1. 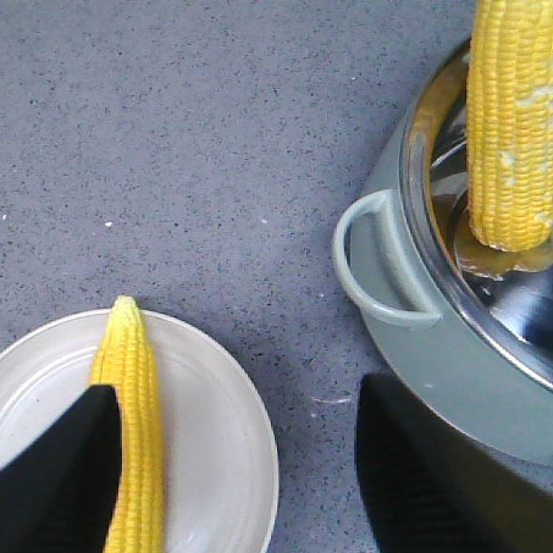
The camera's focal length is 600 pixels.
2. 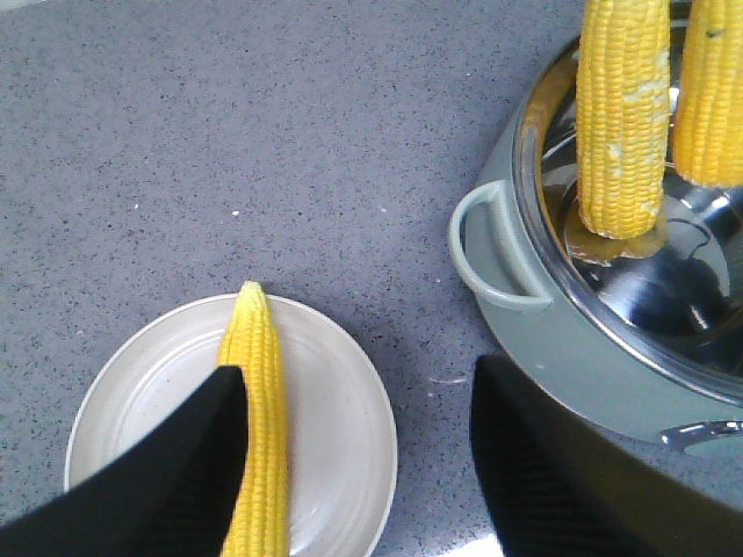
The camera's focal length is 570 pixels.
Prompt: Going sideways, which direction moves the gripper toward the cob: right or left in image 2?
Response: Right

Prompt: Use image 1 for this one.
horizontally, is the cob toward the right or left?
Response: Right

